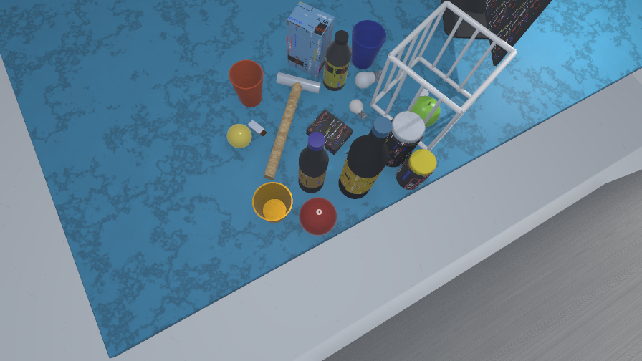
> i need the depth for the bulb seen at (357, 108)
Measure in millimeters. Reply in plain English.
I'd estimate 906 mm.
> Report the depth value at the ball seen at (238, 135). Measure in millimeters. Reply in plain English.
834 mm.
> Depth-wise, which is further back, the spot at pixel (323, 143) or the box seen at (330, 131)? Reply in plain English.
The box seen at (330, 131) is the more distant one.
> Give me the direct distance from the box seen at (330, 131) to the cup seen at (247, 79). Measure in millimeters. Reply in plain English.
I'd say 241 mm.
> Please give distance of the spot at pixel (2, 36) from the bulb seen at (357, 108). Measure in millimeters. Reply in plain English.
They're about 919 mm apart.
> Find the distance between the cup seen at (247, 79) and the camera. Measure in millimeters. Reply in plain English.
It's about 899 mm away.
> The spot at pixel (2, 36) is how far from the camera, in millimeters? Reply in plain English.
Roughly 937 mm from the viewpoint.
